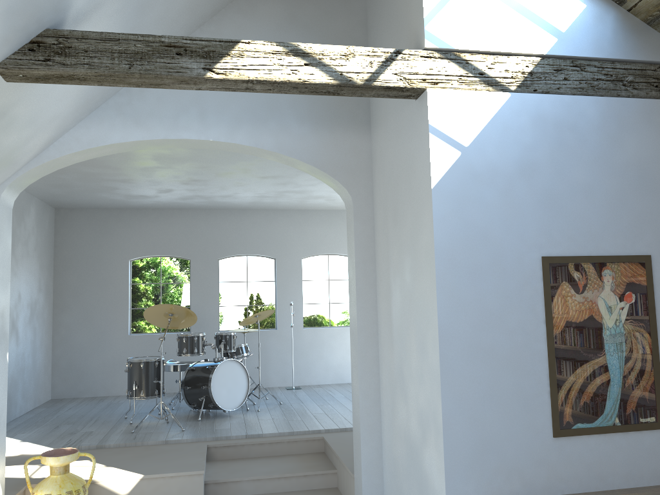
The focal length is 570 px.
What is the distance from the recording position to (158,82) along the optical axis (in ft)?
10.5

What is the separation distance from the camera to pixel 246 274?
9.54m

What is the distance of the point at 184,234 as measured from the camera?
9318 millimetres

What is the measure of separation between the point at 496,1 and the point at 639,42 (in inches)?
39.4

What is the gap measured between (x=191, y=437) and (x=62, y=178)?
3.51m

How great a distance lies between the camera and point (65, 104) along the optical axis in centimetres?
383

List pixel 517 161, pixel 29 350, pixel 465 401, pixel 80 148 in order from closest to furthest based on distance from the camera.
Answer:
pixel 465 401, pixel 517 161, pixel 80 148, pixel 29 350

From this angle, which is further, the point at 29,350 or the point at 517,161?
the point at 29,350

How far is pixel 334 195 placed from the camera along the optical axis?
855 cm

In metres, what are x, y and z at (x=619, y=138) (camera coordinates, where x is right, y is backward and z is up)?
(1.82, -3.58, 0.68)

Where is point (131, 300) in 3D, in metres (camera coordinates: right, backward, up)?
(-3.18, -9.16, -0.84)

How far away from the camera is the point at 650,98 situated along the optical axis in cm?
369

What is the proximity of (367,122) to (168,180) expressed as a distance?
349 centimetres

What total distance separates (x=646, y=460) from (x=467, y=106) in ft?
7.72

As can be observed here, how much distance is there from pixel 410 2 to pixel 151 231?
6665 millimetres

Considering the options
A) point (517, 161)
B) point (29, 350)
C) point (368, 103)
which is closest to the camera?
point (517, 161)

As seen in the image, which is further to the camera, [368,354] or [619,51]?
[368,354]

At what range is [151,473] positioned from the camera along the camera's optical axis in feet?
15.6

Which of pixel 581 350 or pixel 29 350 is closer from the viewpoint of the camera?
pixel 581 350

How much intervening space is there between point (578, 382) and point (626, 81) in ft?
6.35

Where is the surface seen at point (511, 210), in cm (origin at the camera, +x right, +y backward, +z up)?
(108, -339, 22)

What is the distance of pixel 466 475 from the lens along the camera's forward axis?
3.18m

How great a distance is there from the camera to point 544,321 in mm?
3362
